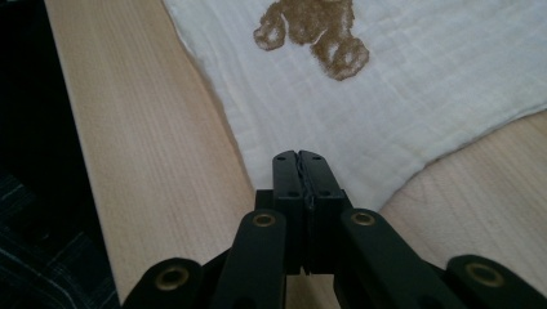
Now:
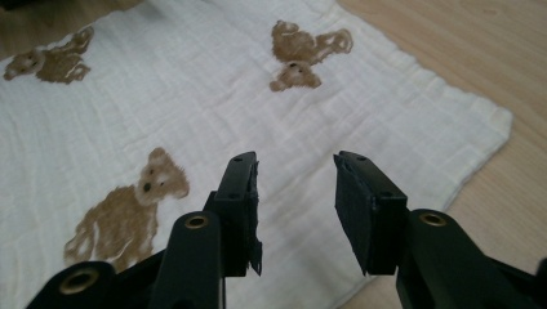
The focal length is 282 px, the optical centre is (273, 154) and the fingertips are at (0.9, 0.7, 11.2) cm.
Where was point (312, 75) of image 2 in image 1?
out of view
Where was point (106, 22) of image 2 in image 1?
out of view
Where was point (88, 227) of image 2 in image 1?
[274, 18]
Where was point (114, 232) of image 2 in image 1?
[304, 23]
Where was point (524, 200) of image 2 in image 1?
out of view
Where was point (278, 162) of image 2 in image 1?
out of view
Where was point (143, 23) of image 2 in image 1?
out of view
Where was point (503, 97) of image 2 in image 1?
out of view
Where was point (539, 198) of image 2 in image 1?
out of view
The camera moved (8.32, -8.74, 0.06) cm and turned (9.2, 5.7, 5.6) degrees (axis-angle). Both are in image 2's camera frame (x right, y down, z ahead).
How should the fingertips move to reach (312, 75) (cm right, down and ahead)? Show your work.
Match in image 1: out of view, so can't triangulate
Estimated depth ≈ 19.9 cm
Right of the camera = (x − centre x) × depth / focal length = (312 − 273) × 19.9 / 282 = 2.8 cm
Down from the camera = (y − centre y) × depth / focal length = (75 − 154) × 19.9 / 282 = -5.6 cm
Offset = (right, down, depth) − fingertips = (2.8, -5.6, 19.9) − (0.9, 0.7, 11.2) = (1.9, -6.3, 8.7) cm
Between the fingers? no
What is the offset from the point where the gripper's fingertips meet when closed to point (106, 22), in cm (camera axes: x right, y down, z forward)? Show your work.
Match in image 1: out of view, so can't triangulate
Estimated depth ≈ 25.6 cm
Right of the camera ≈ -15.3 cm
Down from the camera ≈ -12.2 cm
Offset = (right, down, depth) − fingertips = (-15.3, -12.2, 25.6) − (0.9, 0.7, 11.2) = (-16.2, -12.9, 14.4) cm
Between the fingers? no
